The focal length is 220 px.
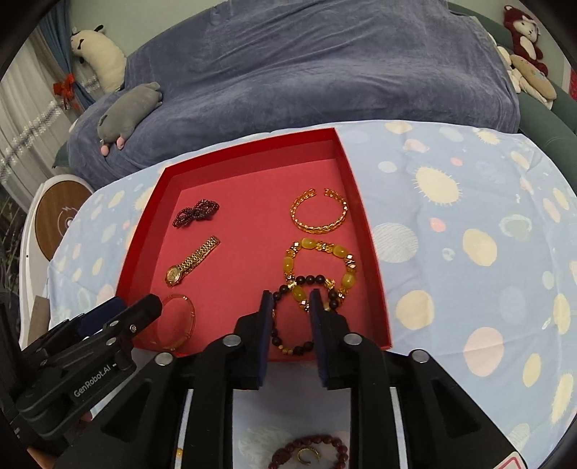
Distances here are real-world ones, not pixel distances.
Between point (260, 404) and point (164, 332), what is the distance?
0.403 ft

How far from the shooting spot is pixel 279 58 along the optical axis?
2.522ft

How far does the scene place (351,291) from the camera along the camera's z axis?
0.18 m

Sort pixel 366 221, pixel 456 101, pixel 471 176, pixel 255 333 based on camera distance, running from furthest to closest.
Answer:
pixel 456 101, pixel 471 176, pixel 366 221, pixel 255 333

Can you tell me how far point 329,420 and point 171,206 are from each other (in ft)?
1.03

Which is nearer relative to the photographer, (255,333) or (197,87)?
(255,333)

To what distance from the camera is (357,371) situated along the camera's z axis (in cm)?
6.5

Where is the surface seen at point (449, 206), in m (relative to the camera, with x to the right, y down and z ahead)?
(0.181, -0.041, 0.204)

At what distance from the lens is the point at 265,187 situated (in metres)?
0.27

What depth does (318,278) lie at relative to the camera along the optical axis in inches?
7.27

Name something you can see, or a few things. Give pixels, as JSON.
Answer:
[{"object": "open gold cuff bracelet", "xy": [319, 211]}, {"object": "yellow bead bracelet", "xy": [320, 267]}, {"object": "dark bead bracelet", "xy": [307, 279]}]

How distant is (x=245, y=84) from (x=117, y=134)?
2.183ft

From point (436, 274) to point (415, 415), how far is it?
0.513 ft

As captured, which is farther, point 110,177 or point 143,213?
point 110,177

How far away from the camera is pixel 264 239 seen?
0.755 ft

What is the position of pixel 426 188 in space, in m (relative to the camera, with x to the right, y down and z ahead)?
(0.161, -0.064, 0.224)

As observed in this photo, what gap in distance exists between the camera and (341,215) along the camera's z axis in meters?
0.22

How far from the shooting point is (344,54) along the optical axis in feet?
2.27
